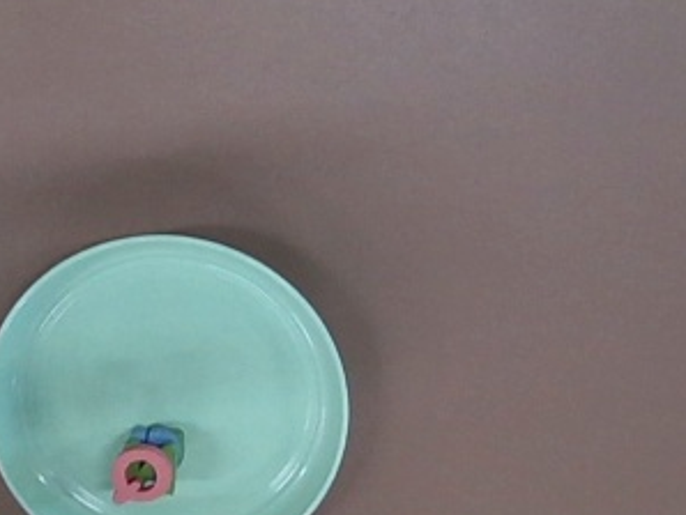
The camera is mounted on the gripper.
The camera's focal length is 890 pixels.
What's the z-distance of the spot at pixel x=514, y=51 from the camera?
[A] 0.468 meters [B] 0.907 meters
[A]
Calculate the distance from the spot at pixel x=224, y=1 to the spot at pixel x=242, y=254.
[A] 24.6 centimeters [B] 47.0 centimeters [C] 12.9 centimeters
[C]
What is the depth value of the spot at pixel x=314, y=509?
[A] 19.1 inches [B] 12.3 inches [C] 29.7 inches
[A]
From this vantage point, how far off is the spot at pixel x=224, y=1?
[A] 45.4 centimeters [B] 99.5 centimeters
[A]
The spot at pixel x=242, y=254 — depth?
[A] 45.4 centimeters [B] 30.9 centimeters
[A]
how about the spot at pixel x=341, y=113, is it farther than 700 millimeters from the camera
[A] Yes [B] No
[B]
